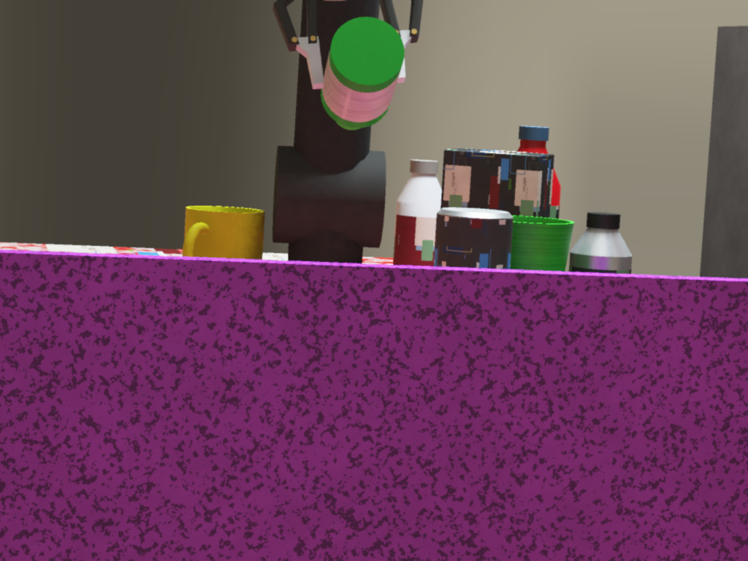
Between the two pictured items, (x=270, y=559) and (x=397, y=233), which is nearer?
(x=270, y=559)

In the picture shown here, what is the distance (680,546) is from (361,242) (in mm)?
640

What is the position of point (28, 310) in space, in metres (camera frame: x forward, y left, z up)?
(1.384, 0.225, -0.019)

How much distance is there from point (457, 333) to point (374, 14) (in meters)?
0.63

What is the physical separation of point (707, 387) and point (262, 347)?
0.31 m

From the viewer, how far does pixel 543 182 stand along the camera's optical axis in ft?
6.65

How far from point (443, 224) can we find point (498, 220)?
47 mm

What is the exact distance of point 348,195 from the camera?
6.613 feet

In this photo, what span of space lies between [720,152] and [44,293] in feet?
5.04

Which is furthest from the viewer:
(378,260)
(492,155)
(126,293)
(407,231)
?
(378,260)

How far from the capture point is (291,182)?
2.01m

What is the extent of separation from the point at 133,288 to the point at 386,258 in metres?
1.32

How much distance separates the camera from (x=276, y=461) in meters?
1.43

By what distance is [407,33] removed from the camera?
1.73 meters

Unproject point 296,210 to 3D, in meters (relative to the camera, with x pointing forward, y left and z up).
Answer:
(2.015, 0.073, 0.066)

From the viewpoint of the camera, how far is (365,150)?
6.672 feet

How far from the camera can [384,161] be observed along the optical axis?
2033 millimetres

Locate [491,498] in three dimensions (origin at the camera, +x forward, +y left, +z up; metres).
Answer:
(1.459, -0.080, -0.149)

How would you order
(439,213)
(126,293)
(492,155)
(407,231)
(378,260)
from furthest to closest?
(378,260), (407,231), (492,155), (439,213), (126,293)

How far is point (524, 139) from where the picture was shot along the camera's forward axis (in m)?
2.12

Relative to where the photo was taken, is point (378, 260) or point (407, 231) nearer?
point (407, 231)

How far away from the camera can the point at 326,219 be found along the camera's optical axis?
202.0cm
